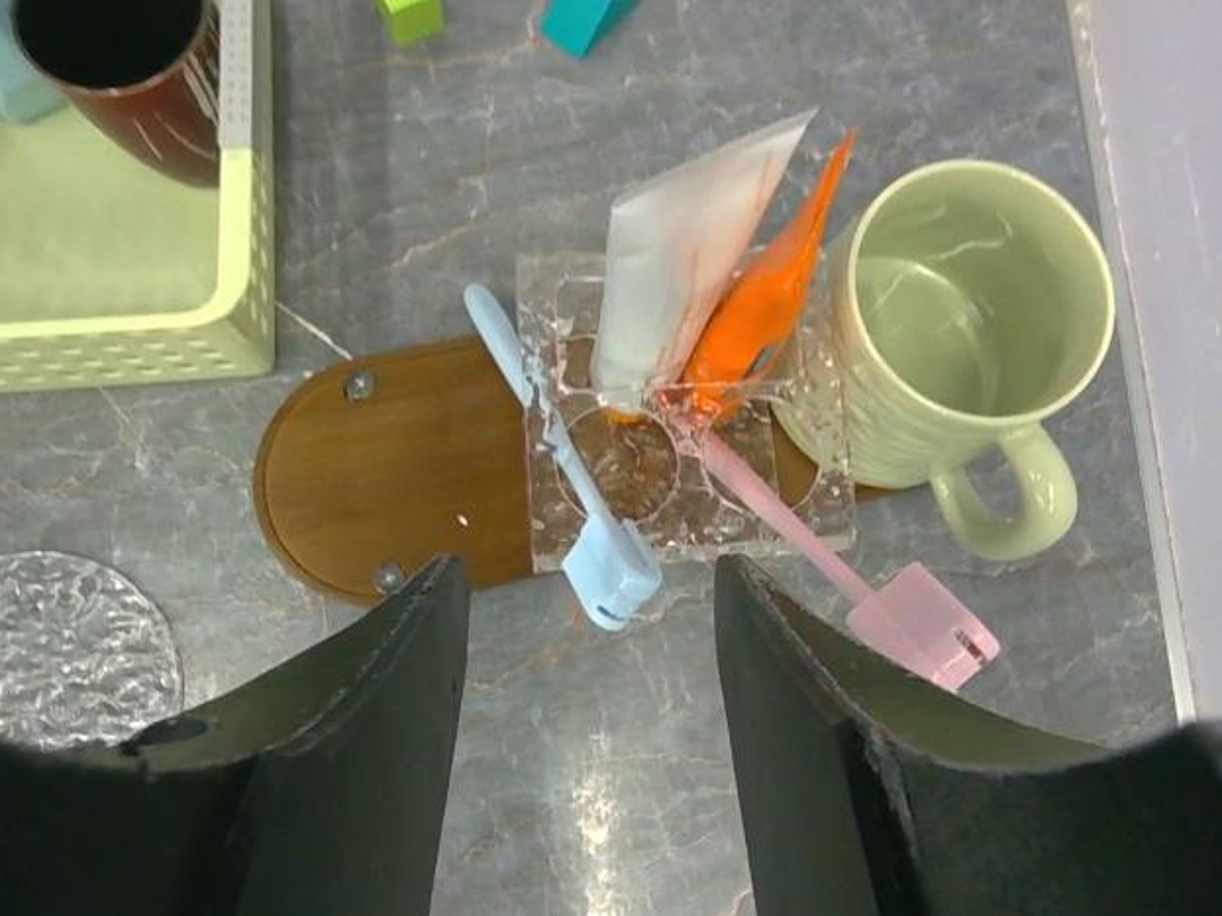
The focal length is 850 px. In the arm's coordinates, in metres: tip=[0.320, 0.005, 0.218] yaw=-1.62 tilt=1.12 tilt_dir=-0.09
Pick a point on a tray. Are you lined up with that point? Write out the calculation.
Tray: pixel (34, 269)
Spot straight below the gripper: (555, 628)
Gap right in the picture: about -0.225 m
Gap up in the picture: about 0.150 m
Picture right, in the arm's axes = (cos(yaw), sin(yaw)) = (cos(-1.62), sin(-1.62)) = (-0.049, -0.999)
Picture up, in the arm's axes = (-sin(yaw), cos(yaw)) = (0.999, -0.049)
Move = gap right * picture right + gap up * picture up = -0.225 * (-0.049, -0.999) + 0.150 * (0.999, -0.049) = (0.161, 0.217) m
Goal = tip + move = (0.320, 0.005) + (0.161, 0.217) = (0.481, 0.222) m
Distance to move = sqrt(0.161^2 + 0.217^2) = 0.270 m
Lined up (within 0.02 m)? 0.270 >= 0.02, so no
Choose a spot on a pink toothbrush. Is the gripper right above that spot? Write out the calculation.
Pink toothbrush: pixel (913, 622)
Spot straight below the gripper: (555, 628)
Gap right in the picture: about 0.068 m
Gap up in the picture: about -0.009 m
Picture right, in the arm's axes = (cos(yaw), sin(yaw)) = (cos(-1.62), sin(-1.62)) = (-0.049, -0.999)
Picture up, in the arm's axes = (-sin(yaw), cos(yaw)) = (0.999, -0.049)
Move = gap right * picture right + gap up * picture up = 0.068 * (-0.049, -0.999) + (-0.009) * (0.999, -0.049) = (-0.012, -0.067) m
Goal = tip + move = (0.320, 0.005) + (-0.012, -0.067) = (0.308, -0.062) m
Distance to move = sqrt((-0.012)^2 + (-0.067)^2) = 0.068 m
Lined up (within 0.02 m)? 0.068 >= 0.02, so no
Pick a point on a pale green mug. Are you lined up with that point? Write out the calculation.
Pale green mug: pixel (969, 279)
Spot straight below the gripper: (555, 628)
Gap right in the picture: about 0.165 m
Gap up in the picture: about 0.135 m
Picture right, in the arm's axes = (cos(yaw), sin(yaw)) = (cos(-1.62), sin(-1.62)) = (-0.049, -0.999)
Picture up, in the arm's axes = (-sin(yaw), cos(yaw)) = (0.999, -0.049)
Move = gap right * picture right + gap up * picture up = 0.165 * (-0.049, -0.999) + 0.135 * (0.999, -0.049) = (0.127, -0.171) m
Goal = tip + move = (0.320, 0.005) + (0.127, -0.171) = (0.447, -0.166) m
Distance to move = sqrt(0.127^2 + (-0.171)^2) = 0.213 m
Lined up (within 0.02 m)? 0.213 >= 0.02, so no
